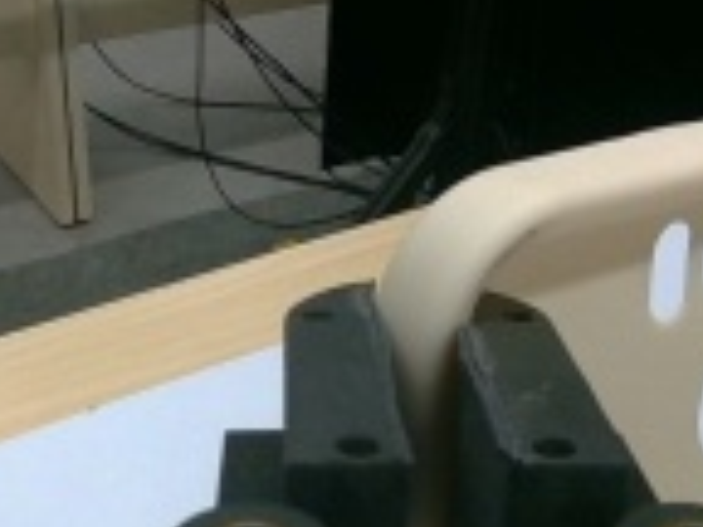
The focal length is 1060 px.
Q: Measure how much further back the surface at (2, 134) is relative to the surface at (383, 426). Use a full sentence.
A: The range offset of the surface at (2, 134) beyond the surface at (383, 426) is 193.4 centimetres.
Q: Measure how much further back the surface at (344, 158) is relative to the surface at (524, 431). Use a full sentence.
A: The range offset of the surface at (344, 158) beyond the surface at (524, 431) is 162.8 centimetres.
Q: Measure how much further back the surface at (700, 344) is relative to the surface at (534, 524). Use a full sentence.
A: The range offset of the surface at (700, 344) beyond the surface at (534, 524) is 10.4 centimetres.
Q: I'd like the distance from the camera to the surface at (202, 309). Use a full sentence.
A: From the viewpoint of this photo, the surface at (202, 309) is 54.6 centimetres away.
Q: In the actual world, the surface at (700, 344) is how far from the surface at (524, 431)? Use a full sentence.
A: The estimated distance from the surface at (524, 431) to the surface at (700, 344) is 11.1 centimetres.
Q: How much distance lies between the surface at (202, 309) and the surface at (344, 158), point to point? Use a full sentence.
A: The segment joining the surface at (202, 309) and the surface at (344, 158) has a length of 118.2 centimetres.
